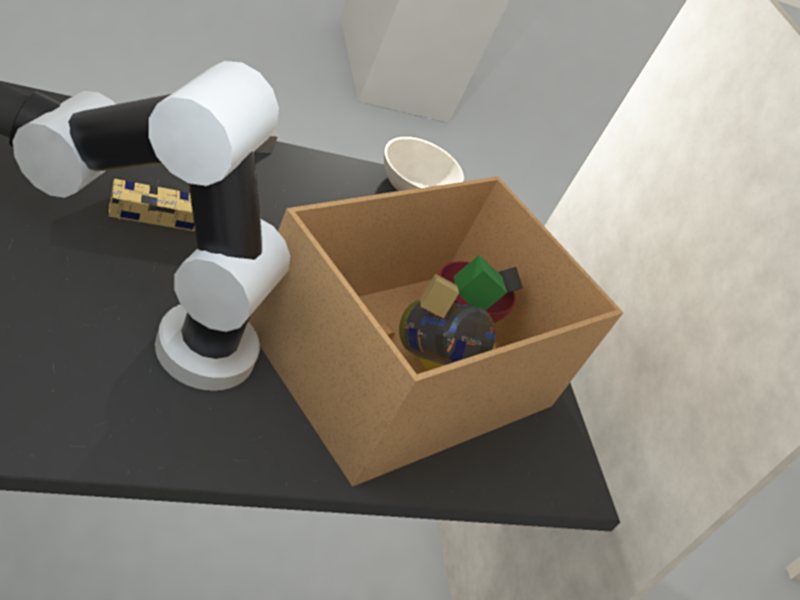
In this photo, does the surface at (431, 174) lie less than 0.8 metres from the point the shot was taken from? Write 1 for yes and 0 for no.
0
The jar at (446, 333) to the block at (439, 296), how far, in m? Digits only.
0.05
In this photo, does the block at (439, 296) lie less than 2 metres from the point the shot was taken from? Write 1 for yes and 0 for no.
1
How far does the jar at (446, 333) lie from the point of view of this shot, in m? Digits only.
1.24
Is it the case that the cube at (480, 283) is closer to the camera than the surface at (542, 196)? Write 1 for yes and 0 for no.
1
